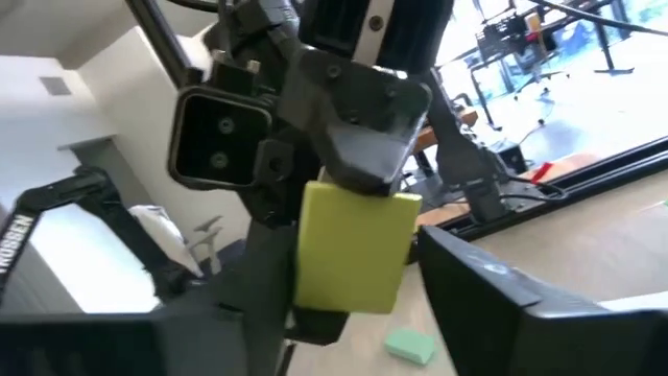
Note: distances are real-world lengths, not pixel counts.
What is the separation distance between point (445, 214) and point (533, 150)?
2571mm

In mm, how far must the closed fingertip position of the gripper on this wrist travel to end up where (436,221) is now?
587

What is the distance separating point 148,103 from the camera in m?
3.38

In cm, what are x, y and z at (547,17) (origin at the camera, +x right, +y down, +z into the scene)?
(229.2, -177.6, 357.0)

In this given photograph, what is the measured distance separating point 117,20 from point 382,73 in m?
3.98

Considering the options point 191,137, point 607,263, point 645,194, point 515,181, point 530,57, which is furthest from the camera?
point 530,57

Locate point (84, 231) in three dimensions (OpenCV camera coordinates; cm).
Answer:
(-204.4, 38.4, 278.2)

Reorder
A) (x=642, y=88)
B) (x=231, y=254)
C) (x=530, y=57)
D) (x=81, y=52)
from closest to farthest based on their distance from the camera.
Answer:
1. (x=231, y=254)
2. (x=642, y=88)
3. (x=81, y=52)
4. (x=530, y=57)

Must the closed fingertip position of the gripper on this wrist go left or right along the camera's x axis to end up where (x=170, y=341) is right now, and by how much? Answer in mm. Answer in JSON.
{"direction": "left", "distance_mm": 28}

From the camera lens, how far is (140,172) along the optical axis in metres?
3.50

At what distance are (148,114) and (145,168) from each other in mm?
554

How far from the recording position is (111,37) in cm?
325.7

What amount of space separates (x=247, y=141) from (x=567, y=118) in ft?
11.99

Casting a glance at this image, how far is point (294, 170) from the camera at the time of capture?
16.8 centimetres

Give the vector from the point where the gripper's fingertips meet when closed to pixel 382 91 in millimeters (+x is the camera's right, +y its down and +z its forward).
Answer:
(9, -54, 21)

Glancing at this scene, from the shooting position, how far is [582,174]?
54.5cm

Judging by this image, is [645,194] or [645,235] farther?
[645,194]

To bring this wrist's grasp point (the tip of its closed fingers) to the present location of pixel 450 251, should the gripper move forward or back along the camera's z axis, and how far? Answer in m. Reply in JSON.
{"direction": "back", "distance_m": 0.024}

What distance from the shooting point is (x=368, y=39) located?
0.459 ft

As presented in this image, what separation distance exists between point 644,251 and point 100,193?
89.9 cm

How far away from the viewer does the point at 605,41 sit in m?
3.57

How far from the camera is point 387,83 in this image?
13.1 centimetres

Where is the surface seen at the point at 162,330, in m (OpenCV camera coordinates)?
(-0.018, 0.015, 0.035)

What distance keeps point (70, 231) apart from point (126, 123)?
1.25m

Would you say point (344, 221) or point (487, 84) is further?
point (487, 84)

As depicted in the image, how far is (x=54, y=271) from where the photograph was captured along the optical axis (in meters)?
2.48
